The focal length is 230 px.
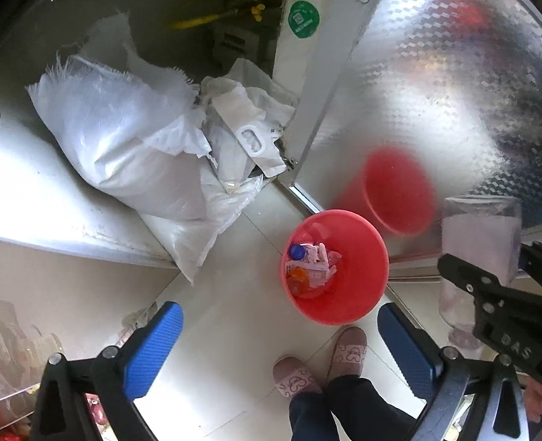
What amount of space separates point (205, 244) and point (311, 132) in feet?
1.034

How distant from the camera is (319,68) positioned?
0.235m

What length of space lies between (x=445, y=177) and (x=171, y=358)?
0.753m

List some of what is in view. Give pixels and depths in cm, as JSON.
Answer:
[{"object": "shiny metal cabinet door", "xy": [444, 96], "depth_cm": 14.9}, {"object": "red bin", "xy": [350, 303], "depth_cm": 45.1}, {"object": "orange-labelled bottle", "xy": [299, 280], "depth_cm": 58.3}]

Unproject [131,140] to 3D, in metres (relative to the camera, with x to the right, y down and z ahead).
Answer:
(-0.155, -0.091, 0.212)

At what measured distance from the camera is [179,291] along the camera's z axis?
0.590 metres

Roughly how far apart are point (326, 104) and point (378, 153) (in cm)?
9.8

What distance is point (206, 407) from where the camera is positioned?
20.16 inches

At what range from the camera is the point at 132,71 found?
18.4 centimetres

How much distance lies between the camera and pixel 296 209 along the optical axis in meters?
0.668

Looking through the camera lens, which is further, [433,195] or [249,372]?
[249,372]

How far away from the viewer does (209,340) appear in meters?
0.566

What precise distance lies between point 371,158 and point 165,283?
57.6 centimetres

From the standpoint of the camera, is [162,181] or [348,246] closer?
[162,181]

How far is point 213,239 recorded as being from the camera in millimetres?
492

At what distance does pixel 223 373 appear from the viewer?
0.546 m

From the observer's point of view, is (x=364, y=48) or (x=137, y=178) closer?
(x=364, y=48)

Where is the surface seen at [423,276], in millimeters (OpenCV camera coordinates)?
(317, 111, 392)
